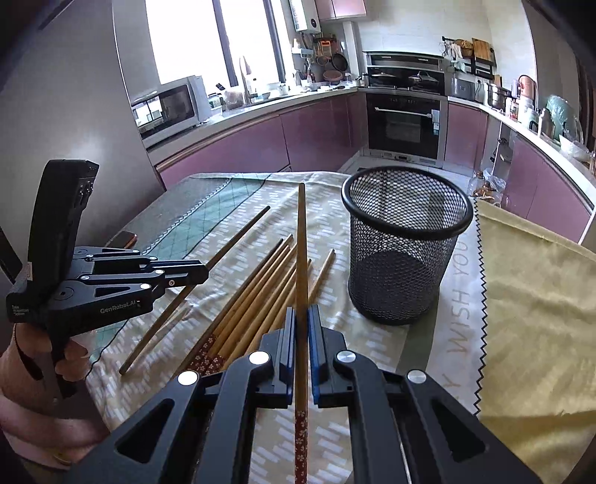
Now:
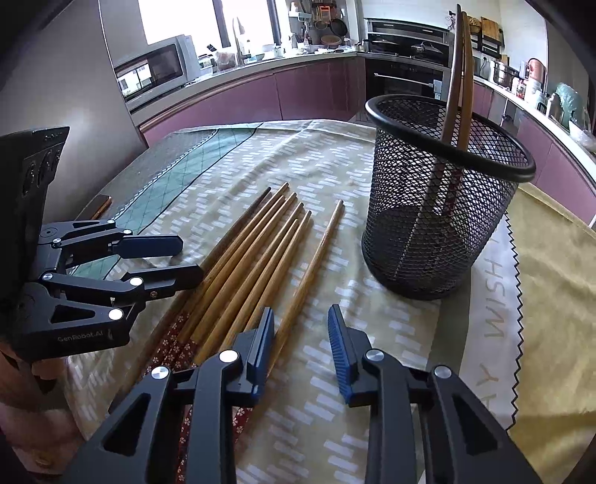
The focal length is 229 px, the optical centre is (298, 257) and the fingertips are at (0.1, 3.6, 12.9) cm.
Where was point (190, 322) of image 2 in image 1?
[218, 342]
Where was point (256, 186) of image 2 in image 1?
[266, 236]
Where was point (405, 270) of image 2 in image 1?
[378, 303]
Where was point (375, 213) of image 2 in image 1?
[355, 261]
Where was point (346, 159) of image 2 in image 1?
[340, 211]
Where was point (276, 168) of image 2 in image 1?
[283, 220]
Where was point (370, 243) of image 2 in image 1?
[352, 282]
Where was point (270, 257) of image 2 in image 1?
[278, 295]
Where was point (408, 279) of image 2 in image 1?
[382, 310]
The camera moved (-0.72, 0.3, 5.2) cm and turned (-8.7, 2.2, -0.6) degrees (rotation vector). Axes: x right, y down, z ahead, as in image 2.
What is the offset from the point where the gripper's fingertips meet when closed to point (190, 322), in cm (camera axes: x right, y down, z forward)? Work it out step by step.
Same point in image 1: (218, 342)
Lens distortion: large, but it mostly cancels out here
Corrected for the turn = (218, 342) rotated by (8.7, -2.2, 0.6) degrees = (211, 304)
Shift in x = 211 - 190 = 21 px
Pixels from centre = 211 - 298 = -87 px
Depth = (focal length · move right - pixels from centre · move ahead) / shift = (229 · (-0.72) - (-87) · 5.2) / 21 = (-164.88 - (-452.4)) / 21 = 287.52 / 21 = 13.7 cm
Right of the camera ≈ -7.2 cm
Down from the camera ≈ 4.3 cm
Offset = (right, down, depth) - fingertips = (-7.2, 4.3, 13.7) - (0.1, 3.6, 12.9) = (-7.3, 0.7, 0.8) cm
Between the fingers? no
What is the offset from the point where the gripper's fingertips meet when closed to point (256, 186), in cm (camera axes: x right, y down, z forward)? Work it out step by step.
Same point in image 1: (266, 236)
Lens distortion: too large to triangulate
Estimated depth ≈ 21.8 cm
Right of the camera ≈ -4.3 cm
Down from the camera ≈ -7.1 cm
Offset = (right, down, depth) - fingertips = (-4.3, -7.1, 21.8) - (0.1, 3.6, 12.9) = (-4.4, -10.7, 8.9) cm
Between the fingers? no
